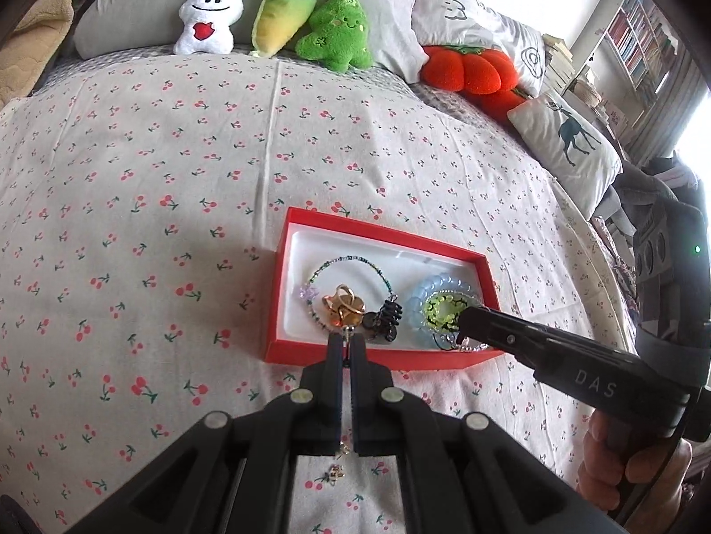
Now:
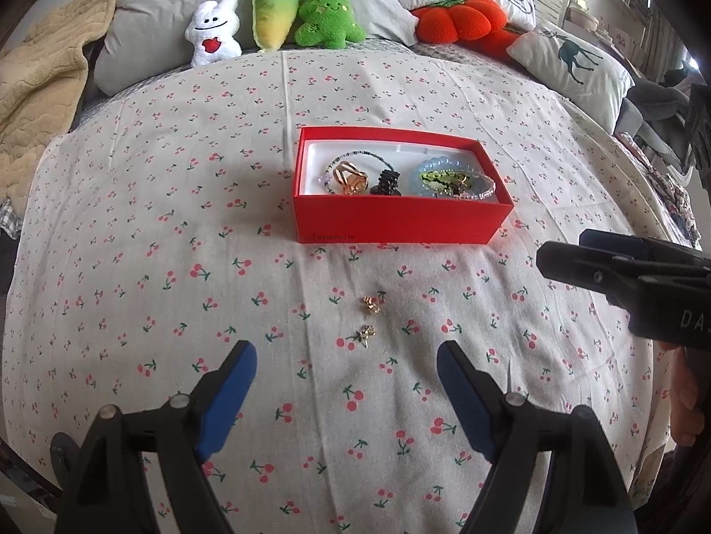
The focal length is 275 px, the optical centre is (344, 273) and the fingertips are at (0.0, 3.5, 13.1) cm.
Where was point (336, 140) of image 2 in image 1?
[328, 232]
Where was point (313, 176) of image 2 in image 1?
[293, 286]
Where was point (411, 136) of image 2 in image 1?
[416, 241]
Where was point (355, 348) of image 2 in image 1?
[323, 488]
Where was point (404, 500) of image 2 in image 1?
out of view
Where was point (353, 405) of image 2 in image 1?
out of view
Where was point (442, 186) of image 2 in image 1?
[443, 329]
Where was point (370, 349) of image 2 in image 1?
[337, 487]
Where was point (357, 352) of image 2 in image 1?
[325, 492]
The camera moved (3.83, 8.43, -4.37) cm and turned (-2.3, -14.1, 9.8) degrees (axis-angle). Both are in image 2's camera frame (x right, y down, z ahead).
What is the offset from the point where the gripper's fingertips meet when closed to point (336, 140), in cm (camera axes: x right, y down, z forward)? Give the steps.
Match in image 1: (328, 232)
Lens distortion: too large to triangulate
Estimated depth ~ 23.5 cm
Right of the camera ~ -0.8 cm
Down from the camera ~ -12.3 cm
From the fingertips = (right, down, depth) - fingertips = (-0.8, -12.3, 23.5) - (0.0, 3.5, 13.1) = (-0.8, -15.8, 10.4) cm
Between the fingers? no
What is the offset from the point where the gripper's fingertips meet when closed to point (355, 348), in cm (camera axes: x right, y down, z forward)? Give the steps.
Match in image 1: (323, 488)
Lens distortion: too large to triangulate
Estimated depth ~ 18.7 cm
Right of the camera = (x - centre x) * depth / focal length = (355 - 344) * 18.7 / 275 = 0.7 cm
Down from the camera = (y - centre y) * depth / focal length = (348 - 273) * 18.7 / 275 = 5.1 cm
From the fingertips = (right, down, depth) - fingertips = (0.7, 5.1, 18.7) - (0.0, 3.5, 13.1) = (0.7, 1.6, 5.6) cm
Between the fingers? no
